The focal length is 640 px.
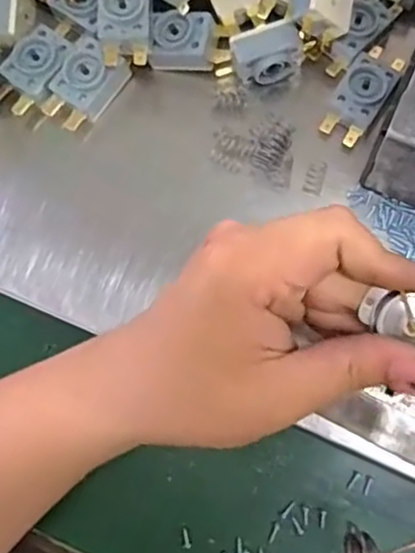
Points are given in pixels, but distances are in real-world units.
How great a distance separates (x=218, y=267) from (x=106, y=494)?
7.25 inches

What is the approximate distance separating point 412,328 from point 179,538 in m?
0.188

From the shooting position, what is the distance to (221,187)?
0.341m

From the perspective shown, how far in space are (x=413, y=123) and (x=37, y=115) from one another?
217 mm

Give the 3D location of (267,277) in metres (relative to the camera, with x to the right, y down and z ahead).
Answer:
(0.020, 0.000, 0.210)

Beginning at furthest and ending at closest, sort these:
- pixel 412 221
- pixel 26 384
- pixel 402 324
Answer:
pixel 412 221 → pixel 26 384 → pixel 402 324

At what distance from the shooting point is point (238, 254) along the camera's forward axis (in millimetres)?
212

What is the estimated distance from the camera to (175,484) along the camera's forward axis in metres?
0.343

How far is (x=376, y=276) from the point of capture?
212 mm

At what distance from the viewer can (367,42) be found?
0.333 metres

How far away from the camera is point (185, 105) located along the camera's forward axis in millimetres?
362

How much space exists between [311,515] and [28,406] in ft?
0.505

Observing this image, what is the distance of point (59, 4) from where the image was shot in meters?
0.356

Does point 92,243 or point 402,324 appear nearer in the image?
point 402,324

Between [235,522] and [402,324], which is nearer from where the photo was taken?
[402,324]

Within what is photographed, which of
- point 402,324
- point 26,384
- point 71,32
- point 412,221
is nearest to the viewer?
point 402,324

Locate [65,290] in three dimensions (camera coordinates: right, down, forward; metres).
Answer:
(-0.072, 0.006, 0.341)

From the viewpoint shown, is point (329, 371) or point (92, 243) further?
point (92, 243)

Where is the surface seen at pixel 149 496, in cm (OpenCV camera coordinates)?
(-2.9, 11.3, 34.5)

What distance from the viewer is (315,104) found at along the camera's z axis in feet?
1.136

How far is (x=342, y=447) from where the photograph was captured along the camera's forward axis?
335 mm

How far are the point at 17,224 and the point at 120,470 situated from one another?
0.461 ft
